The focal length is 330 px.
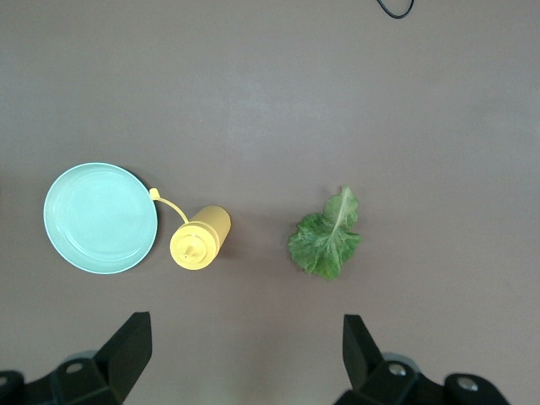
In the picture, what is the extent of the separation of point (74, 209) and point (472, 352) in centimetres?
80.0

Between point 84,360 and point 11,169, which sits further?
point 11,169

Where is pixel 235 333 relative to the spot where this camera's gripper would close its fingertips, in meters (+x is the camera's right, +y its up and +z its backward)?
(-0.059, -0.190, -0.463)

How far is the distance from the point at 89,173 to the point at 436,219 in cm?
62.5

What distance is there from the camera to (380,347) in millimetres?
633

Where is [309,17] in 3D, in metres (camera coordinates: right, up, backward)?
(0.062, 0.313, -0.542)

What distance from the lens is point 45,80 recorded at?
55.5 cm

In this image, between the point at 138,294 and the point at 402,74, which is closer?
the point at 402,74

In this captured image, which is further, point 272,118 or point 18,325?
point 18,325

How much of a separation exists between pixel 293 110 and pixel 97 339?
1.873 feet

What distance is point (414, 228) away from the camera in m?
0.60

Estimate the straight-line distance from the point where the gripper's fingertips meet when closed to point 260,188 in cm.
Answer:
43.0

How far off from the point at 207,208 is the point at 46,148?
0.31m

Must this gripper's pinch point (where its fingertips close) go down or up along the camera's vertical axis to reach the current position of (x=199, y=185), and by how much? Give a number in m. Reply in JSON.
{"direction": "up", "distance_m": 0.093}

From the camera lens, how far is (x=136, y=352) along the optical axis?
0.438 feet

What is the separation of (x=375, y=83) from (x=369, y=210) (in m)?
0.22

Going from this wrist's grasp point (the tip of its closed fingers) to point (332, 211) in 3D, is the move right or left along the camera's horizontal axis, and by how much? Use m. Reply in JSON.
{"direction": "right", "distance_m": 0.118}

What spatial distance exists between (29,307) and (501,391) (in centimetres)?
94.0

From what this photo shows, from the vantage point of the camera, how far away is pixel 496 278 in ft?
2.01

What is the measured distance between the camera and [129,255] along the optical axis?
59.0 cm

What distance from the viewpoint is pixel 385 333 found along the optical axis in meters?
0.63

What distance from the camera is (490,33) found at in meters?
0.55

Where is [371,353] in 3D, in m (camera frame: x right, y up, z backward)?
(0.035, -0.053, -0.115)

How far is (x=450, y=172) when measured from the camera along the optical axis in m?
0.58

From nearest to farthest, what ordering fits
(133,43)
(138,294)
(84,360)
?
(84,360)
(133,43)
(138,294)

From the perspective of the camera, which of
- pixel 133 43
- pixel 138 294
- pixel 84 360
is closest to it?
pixel 84 360

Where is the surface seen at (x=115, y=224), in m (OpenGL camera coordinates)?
(-0.283, -0.038, -0.587)
